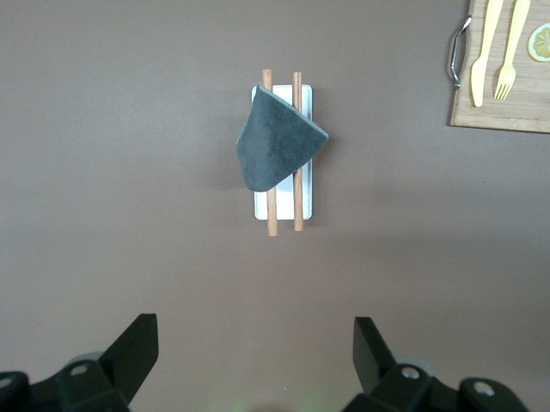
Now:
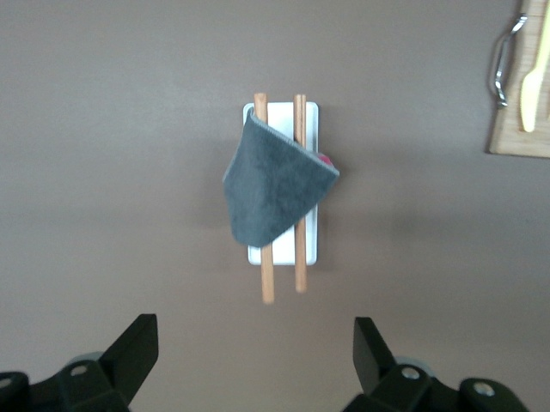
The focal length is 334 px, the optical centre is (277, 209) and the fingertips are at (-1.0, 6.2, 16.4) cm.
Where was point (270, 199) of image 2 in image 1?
[275, 150]
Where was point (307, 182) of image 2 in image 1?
[303, 140]
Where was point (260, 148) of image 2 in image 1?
[267, 110]
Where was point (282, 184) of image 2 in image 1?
[283, 140]
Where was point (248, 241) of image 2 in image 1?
[257, 185]
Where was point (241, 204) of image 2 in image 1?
[251, 158]
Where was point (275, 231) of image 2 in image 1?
[278, 175]
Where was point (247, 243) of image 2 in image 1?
[255, 189]
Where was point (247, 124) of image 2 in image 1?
[257, 93]
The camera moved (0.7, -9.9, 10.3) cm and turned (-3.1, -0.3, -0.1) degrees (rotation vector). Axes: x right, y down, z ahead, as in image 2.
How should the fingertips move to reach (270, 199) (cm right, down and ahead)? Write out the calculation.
Same point in image 1: (275, 150)
Lens distortion: small
With the camera's turn undone = (275, 150) rotated by (3.1, 0.3, 0.1) degrees = (277, 131)
Parallax in y = 131 - 199 = -68 px
Pixels from centre = 131 - 209 = -78 px
Depth = (focal length * move down - pixels from centre * move ahead) / parallax = (334 * (-9.9) - (-78) * 10.3) / (-68) = (-3306.6 - (-803.4)) / (-68) = -2503.2 / (-68) = 36.8 cm
Right of the camera = (x - centre x) * depth / focal length = (270 - 277) * 36.8 / 334 = -0.8 cm
Down from the camera = (y - centre y) * depth / focal length = (199 - 209) * 36.8 / 334 = -1.1 cm
Offset = (right, down, depth) - fingertips = (-0.8, -1.1, 36.8) - (-1.0, 6.2, 16.4) = (0.2, -7.3, 20.4) cm
If I closed now, would that point be between the fingertips? no
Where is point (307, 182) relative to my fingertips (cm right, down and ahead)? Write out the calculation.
Same point in image 1: (303, 140)
Lens distortion: small
With the camera's turn undone = (303, 140) rotated by (3.1, 0.3, 0.1) degrees = (305, 121)
Parallax in y = 121 - 182 = -61 px
Pixels from centre = 121 - 209 = -88 px
Depth = (focal length * move down - pixels from centre * move ahead) / parallax = (334 * (-9.9) - (-88) * 10.3) / (-61) = (-3306.6 - (-906.4)) / (-61) = -2400.2 / (-61) = 39.3 cm
Right of the camera = (x - centre x) * depth / focal length = (307 - 277) * 39.3 / 334 = 3.5 cm
Down from the camera = (y - centre y) * depth / focal length = (182 - 209) * 39.3 / 334 = -3.2 cm
Offset = (right, down, depth) - fingertips = (3.5, -3.2, 39.3) - (-1.0, 6.2, 16.4) = (4.5, -9.4, 22.9) cm
If I closed now, would that point be between the fingertips? no
